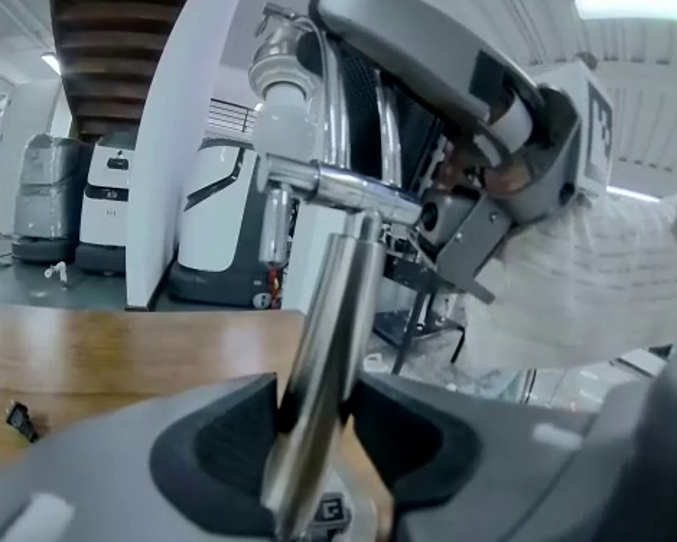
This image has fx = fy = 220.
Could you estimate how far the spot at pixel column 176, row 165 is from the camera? The estimated depth of the spot at pixel column 176, row 165 from the camera is 117.6 cm.
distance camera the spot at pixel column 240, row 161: The distance between the camera and the spot at pixel column 240, row 161 comes out to 106.3 cm.
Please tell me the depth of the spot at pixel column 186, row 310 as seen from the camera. Looking through the camera, the spot at pixel column 186, row 310 is about 107.0 cm away.
